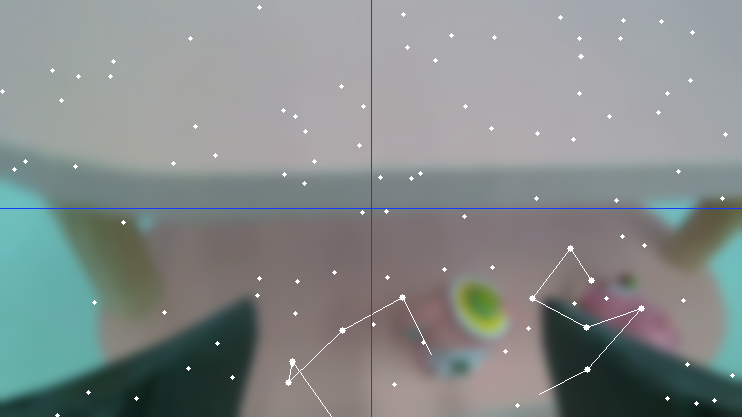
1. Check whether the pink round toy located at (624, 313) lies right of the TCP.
Yes.
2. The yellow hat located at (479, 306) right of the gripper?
Yes.
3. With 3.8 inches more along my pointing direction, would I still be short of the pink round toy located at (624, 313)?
No.
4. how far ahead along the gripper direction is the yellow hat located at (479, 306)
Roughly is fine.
2 inches.
